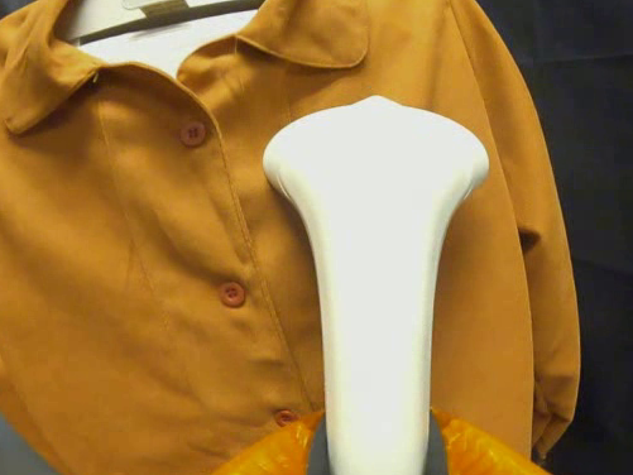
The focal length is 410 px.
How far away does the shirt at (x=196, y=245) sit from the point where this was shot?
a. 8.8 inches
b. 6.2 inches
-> a
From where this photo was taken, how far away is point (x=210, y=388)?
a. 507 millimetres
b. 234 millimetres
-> b
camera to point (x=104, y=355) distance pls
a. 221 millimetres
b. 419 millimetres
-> a
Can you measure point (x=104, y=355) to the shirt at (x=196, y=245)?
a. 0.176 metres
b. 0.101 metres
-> b
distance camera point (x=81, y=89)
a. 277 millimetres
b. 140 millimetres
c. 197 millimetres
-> c
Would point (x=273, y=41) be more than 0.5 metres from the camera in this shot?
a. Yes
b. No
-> b
